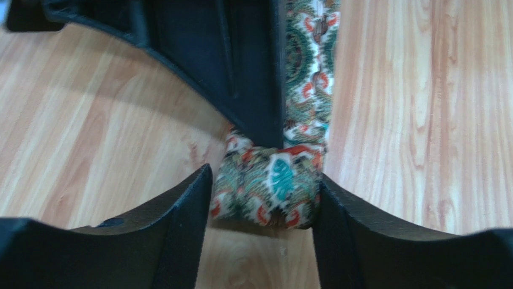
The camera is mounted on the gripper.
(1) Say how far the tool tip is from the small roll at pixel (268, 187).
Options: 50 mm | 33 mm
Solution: 33 mm
